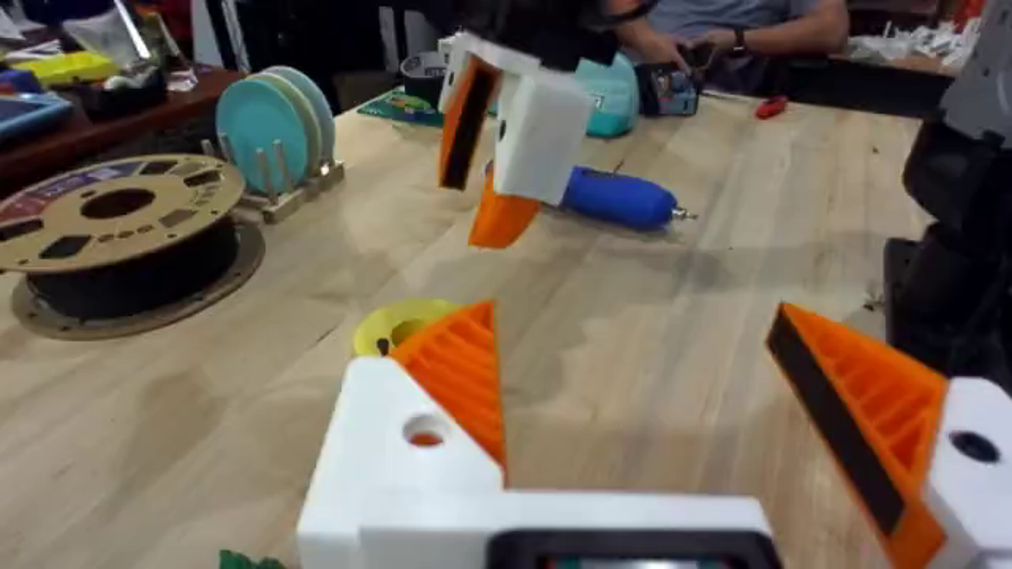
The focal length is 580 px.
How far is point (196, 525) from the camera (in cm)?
31.5
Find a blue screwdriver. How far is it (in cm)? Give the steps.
Position in the image: (617, 198)
Edge pixels: (624, 225), (637, 178)
Size in the image = √((637 - 624)² + (225 - 178)²) = 49 px
Physical size ≈ 4.6 cm
Depth = focal length × physical size / size in the image = 580 × 4.6 / 49 = 54.4 cm
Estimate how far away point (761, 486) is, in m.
0.331
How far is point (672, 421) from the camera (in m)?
0.371
